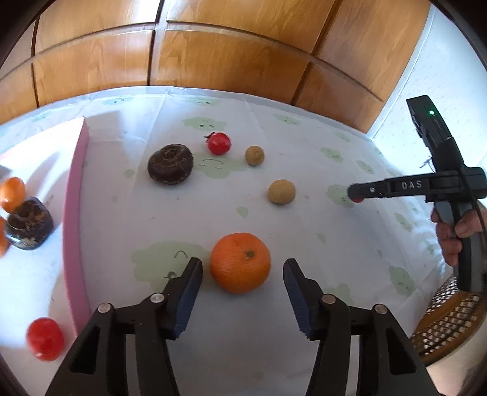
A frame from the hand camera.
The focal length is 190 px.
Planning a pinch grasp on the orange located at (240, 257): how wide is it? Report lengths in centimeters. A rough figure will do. around 4 cm
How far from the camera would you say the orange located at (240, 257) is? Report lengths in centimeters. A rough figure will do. around 10 cm
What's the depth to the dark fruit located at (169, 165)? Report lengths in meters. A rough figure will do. around 0.15 m
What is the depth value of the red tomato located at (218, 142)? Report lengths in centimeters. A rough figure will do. around 20 cm
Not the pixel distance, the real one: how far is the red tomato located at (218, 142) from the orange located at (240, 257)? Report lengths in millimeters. around 145 mm
